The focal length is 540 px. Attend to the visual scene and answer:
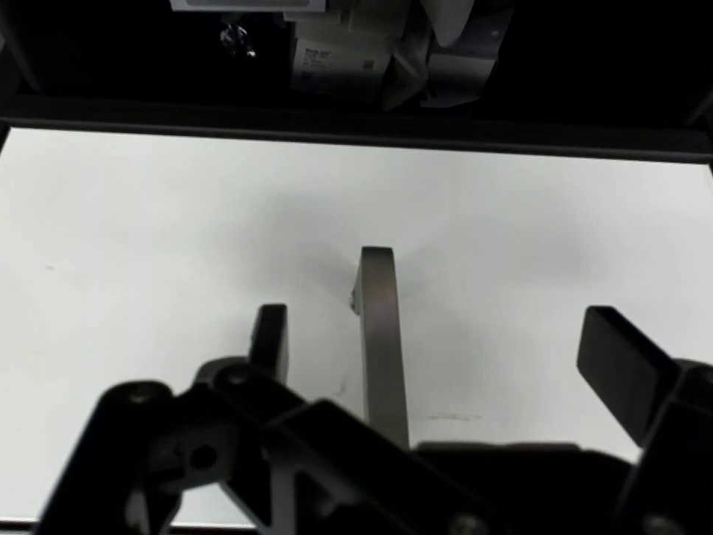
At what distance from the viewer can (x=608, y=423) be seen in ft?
0.652

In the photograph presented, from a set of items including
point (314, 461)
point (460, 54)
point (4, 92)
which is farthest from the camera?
point (460, 54)

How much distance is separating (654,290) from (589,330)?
0.301 ft

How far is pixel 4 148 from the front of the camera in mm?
242

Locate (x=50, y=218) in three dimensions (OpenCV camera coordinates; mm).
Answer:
(-129, -21, 225)

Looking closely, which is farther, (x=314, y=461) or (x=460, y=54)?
(x=460, y=54)

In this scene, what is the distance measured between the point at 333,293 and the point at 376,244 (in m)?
0.030

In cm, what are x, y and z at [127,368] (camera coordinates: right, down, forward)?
(-8.3, 3.7, 19.5)

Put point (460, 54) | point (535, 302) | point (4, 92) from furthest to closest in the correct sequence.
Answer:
point (460, 54), point (4, 92), point (535, 302)

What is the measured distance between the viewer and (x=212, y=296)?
213mm

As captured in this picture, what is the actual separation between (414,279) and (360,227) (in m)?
0.033

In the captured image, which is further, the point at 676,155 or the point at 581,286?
the point at 676,155

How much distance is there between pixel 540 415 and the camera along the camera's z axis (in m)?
0.198

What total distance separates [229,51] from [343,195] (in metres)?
0.420

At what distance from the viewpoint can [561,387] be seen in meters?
0.205

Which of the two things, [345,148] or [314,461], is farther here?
[345,148]

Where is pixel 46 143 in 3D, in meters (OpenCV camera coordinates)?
(-0.143, -0.057, 0.245)

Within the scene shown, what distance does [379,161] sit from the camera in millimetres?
256

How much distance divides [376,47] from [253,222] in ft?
1.136

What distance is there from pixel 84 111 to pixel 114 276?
0.307 feet

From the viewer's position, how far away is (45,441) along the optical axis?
17.9 centimetres

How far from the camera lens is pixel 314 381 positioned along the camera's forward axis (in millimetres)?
198

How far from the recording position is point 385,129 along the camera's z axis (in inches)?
10.35
